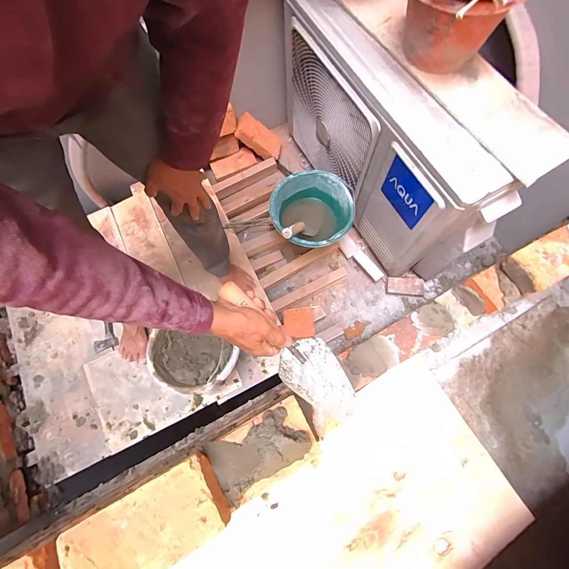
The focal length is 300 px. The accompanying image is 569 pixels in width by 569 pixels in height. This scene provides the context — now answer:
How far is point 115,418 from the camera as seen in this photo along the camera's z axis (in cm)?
93.2

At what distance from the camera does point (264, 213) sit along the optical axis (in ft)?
3.887

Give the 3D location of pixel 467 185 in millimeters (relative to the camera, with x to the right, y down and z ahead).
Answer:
(383, -208, 622)

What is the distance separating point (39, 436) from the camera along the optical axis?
923mm

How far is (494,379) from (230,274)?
35.85 inches

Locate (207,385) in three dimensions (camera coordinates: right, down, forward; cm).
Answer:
(-20.6, 27.0, 79.6)

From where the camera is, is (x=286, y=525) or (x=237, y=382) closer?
(x=286, y=525)

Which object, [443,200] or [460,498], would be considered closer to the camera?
[443,200]

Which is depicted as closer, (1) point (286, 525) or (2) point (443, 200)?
(2) point (443, 200)

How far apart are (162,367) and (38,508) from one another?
1.745 ft

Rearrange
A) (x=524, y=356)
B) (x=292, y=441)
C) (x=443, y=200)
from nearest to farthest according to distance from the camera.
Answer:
(x=292, y=441), (x=443, y=200), (x=524, y=356)

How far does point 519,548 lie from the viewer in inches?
31.22

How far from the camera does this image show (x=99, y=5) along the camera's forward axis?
0.684 ft

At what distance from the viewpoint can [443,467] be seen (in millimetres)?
800

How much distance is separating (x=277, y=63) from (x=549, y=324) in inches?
49.24

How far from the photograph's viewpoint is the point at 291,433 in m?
0.469

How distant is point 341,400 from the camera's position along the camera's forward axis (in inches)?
19.03

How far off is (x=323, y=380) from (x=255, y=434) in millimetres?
136

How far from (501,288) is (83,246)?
88.0 cm

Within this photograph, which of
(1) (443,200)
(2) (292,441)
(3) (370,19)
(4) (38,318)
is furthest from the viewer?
(4) (38,318)

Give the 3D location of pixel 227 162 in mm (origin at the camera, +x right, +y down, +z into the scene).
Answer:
(-236, -505, 1233)

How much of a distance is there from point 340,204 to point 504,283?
53.3 centimetres

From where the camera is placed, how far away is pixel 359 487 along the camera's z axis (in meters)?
0.792
